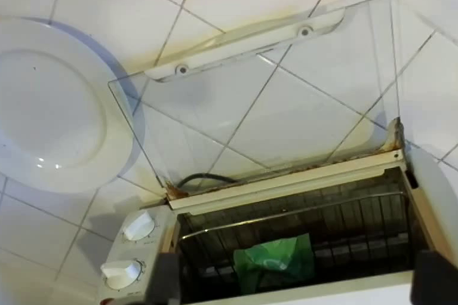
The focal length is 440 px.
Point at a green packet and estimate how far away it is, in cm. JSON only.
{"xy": [274, 262], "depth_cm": 49.9}
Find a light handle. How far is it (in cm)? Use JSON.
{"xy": [242, 46], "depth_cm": 40.8}
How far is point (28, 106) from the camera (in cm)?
49.6
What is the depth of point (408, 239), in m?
0.500
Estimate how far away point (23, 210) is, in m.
0.611
